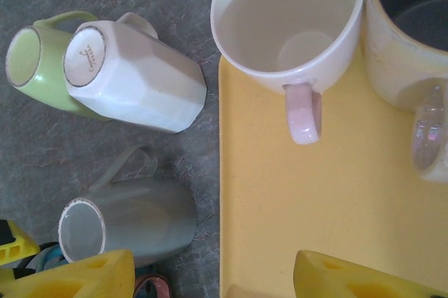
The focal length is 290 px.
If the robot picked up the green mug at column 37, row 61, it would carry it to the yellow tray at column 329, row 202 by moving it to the right in the frame.
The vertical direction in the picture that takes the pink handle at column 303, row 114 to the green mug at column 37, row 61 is up.
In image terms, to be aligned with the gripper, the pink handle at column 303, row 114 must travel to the left.
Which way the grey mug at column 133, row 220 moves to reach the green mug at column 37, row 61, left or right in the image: left.
